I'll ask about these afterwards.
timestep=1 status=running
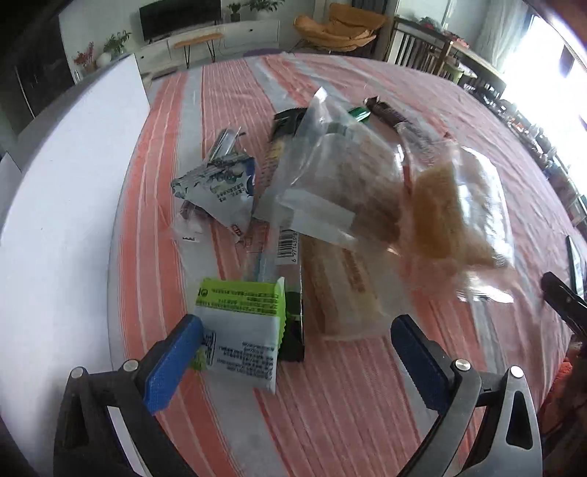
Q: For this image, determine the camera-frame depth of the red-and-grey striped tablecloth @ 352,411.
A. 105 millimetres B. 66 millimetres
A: A
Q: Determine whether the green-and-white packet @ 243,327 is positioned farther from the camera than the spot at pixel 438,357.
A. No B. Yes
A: B
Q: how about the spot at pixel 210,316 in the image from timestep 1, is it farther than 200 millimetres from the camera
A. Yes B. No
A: B
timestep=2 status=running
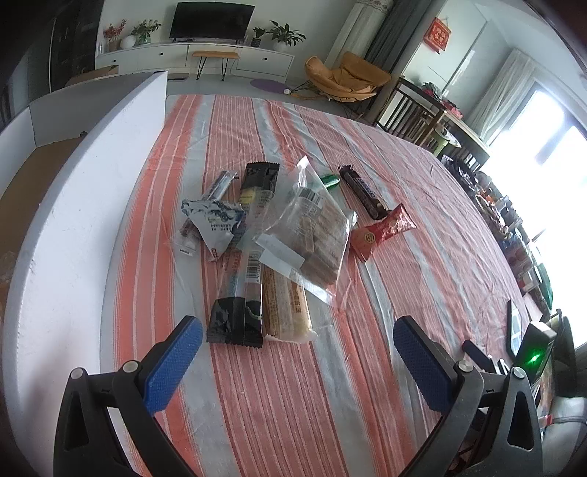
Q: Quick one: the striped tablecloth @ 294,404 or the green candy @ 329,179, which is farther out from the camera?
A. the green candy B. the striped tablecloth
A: A
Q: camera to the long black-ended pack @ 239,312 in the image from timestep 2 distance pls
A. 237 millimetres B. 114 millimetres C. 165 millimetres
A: C
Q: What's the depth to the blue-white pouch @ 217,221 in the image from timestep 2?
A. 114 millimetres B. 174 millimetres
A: B
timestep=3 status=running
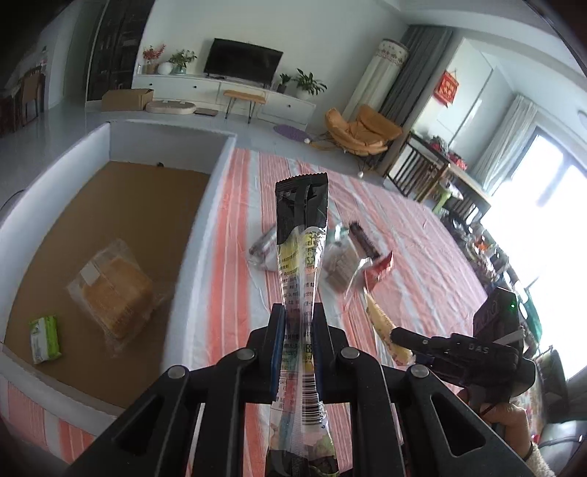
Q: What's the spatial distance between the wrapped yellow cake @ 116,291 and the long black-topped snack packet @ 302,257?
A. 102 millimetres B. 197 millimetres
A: B
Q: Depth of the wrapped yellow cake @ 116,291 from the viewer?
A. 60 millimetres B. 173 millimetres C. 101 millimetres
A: B
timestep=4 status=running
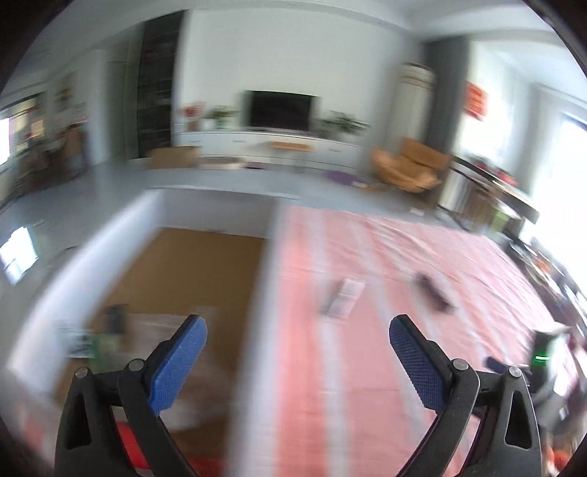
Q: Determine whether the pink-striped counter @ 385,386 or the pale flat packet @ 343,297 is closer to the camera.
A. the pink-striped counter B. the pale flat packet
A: A
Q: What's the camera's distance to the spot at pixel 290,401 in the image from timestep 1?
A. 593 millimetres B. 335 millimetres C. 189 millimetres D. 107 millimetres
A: D
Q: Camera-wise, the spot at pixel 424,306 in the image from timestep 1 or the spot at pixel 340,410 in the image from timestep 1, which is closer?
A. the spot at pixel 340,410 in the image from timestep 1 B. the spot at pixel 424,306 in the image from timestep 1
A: A
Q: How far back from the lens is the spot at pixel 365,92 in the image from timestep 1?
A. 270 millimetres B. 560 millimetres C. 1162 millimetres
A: A
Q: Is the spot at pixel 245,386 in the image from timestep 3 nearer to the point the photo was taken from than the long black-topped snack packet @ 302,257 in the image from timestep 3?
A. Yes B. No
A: A
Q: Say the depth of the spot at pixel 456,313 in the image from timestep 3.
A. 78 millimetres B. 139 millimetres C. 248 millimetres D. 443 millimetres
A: D
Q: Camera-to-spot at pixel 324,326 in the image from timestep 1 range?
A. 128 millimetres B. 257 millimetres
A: A
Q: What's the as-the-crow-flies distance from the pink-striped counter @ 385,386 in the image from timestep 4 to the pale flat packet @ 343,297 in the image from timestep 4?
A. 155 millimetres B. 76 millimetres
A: A
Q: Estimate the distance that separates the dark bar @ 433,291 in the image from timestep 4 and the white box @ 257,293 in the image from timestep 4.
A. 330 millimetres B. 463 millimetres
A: A
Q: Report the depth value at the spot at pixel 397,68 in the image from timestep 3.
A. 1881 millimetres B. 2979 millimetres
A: A
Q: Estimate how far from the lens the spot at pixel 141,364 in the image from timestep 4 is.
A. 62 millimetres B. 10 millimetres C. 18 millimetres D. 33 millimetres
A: A
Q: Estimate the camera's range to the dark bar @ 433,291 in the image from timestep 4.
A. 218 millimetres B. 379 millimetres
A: B
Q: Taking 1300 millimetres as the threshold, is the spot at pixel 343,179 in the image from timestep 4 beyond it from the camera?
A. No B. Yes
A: B
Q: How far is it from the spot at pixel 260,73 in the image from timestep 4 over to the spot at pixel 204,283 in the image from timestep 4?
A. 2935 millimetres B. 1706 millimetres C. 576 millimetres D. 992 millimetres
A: A
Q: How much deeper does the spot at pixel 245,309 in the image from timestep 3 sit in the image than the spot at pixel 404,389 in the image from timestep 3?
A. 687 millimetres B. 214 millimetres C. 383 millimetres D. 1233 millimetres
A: B
